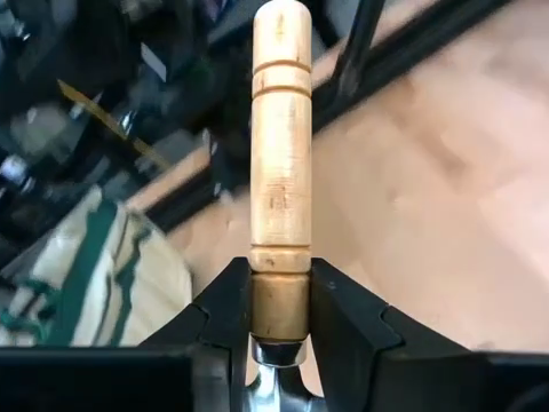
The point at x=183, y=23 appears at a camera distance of 25.1 cm.
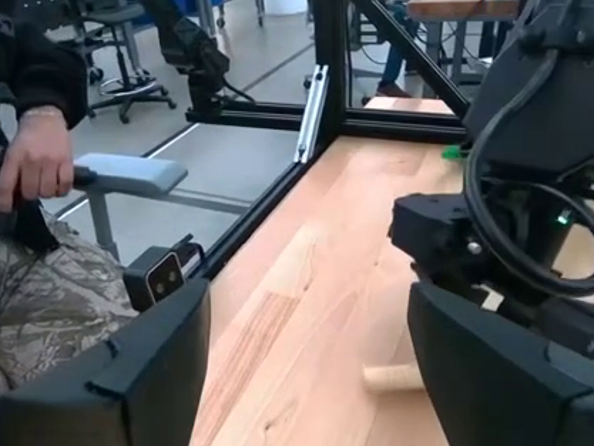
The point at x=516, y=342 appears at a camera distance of 7.7 cm.
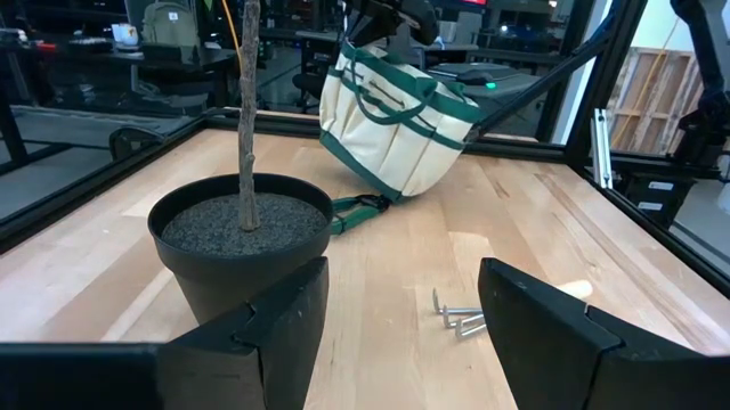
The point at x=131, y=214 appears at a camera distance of 42.7 cm.
